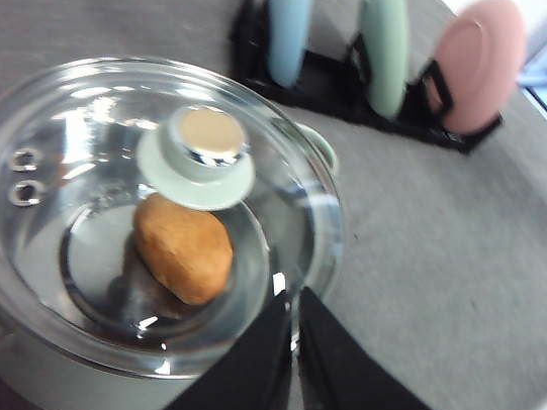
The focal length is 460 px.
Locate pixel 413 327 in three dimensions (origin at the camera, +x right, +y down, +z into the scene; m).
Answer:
(0.151, 0.133, 0.494)

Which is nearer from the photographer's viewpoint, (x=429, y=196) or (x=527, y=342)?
(x=527, y=342)

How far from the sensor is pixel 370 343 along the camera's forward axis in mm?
463

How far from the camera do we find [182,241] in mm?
334

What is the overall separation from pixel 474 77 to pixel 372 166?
18.8 centimetres

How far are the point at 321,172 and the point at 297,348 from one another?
0.274m

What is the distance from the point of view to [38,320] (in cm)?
24.2

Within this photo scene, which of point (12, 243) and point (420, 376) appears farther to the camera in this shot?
point (420, 376)

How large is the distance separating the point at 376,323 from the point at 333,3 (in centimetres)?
63.3

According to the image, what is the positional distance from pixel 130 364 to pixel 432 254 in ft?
1.391

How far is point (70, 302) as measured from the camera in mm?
351

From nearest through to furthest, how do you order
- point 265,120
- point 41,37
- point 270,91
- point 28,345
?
1. point 28,345
2. point 265,120
3. point 41,37
4. point 270,91

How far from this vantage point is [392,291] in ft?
1.680

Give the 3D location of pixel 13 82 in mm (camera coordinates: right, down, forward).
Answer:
(-263, -125, 481)

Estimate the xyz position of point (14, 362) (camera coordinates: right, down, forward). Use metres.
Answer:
(-0.147, 0.090, 0.276)

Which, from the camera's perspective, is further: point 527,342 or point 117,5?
point 117,5

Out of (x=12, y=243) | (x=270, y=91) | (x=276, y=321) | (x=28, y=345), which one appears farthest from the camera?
(x=270, y=91)

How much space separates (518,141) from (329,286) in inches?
26.77

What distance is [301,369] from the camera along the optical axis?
0.110 meters

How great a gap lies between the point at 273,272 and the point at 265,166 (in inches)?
3.74

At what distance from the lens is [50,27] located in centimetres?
54.3

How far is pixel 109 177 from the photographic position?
396mm

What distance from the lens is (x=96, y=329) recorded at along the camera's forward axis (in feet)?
1.131
